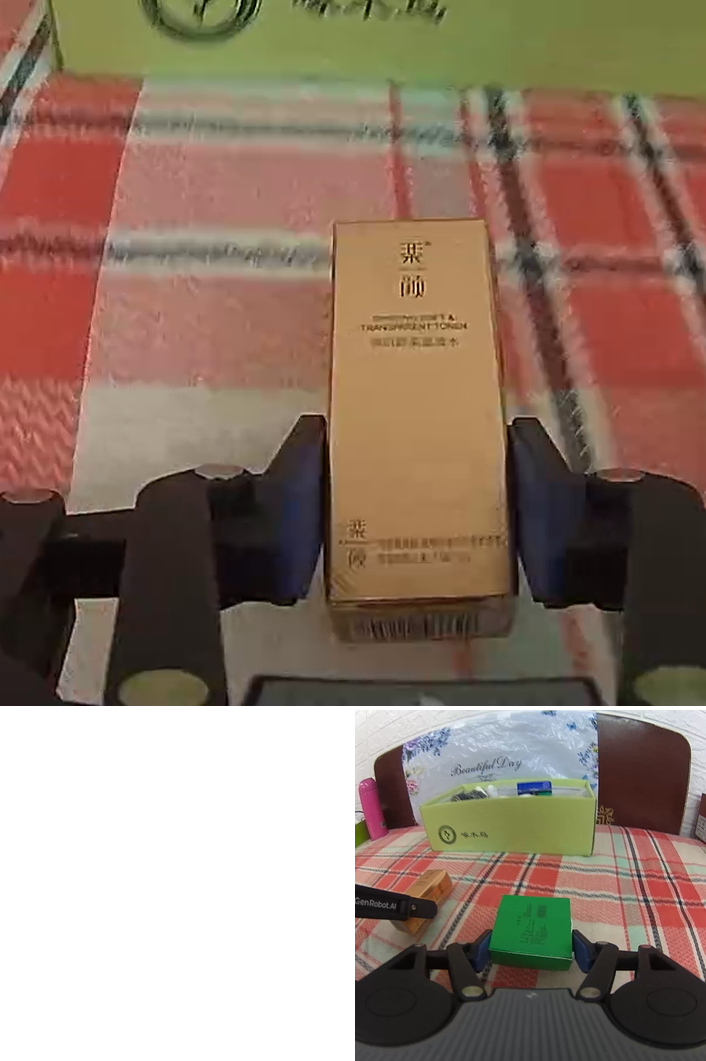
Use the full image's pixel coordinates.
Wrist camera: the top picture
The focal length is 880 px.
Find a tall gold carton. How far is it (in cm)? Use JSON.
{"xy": [418, 370], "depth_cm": 14.3}
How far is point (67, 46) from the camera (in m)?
0.249
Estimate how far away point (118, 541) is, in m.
0.091
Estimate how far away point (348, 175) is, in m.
0.245
